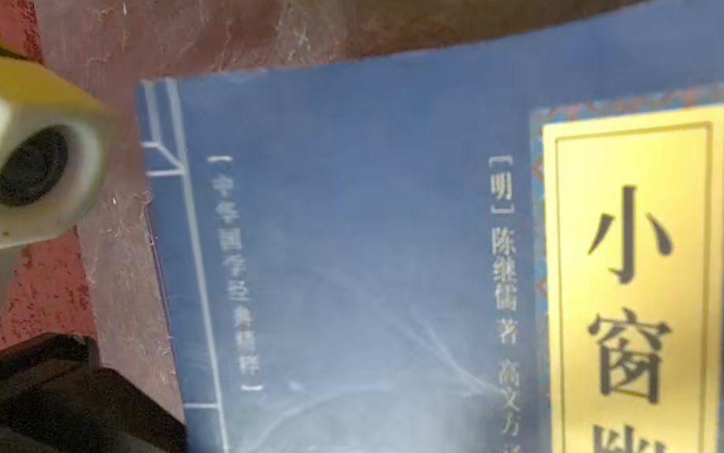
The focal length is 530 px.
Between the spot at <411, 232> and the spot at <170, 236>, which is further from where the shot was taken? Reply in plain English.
The more distant is the spot at <170, 236>.
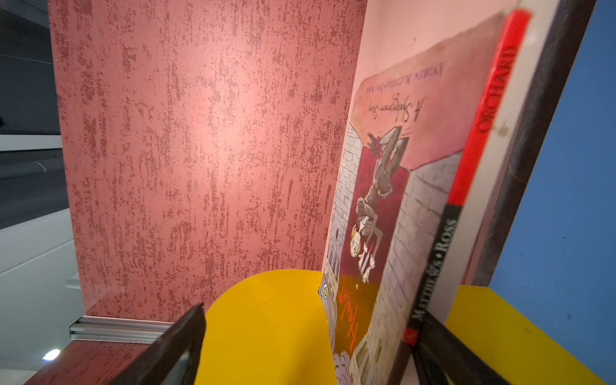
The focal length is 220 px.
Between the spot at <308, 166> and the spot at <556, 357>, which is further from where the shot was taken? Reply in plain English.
The more distant is the spot at <308, 166>.
